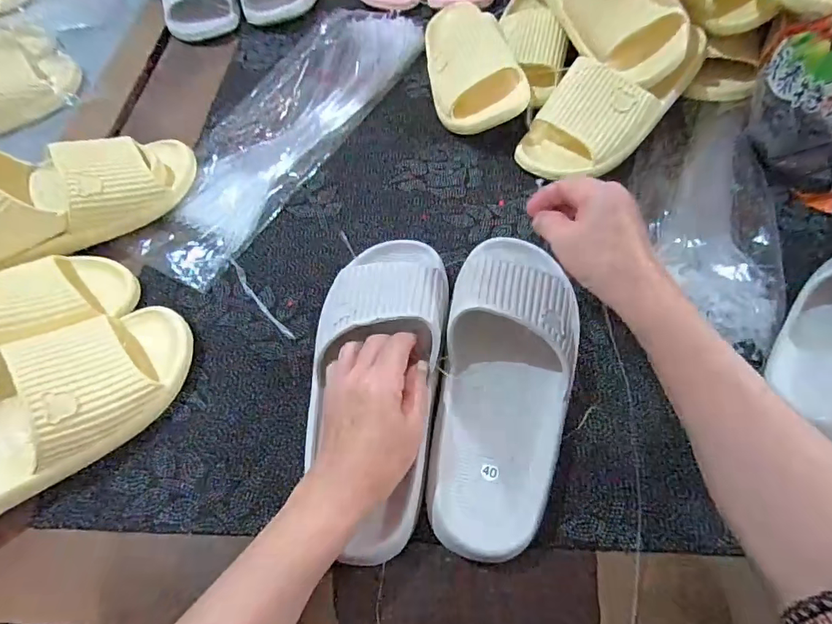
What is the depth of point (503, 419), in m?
0.335
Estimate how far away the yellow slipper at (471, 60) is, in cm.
58.7
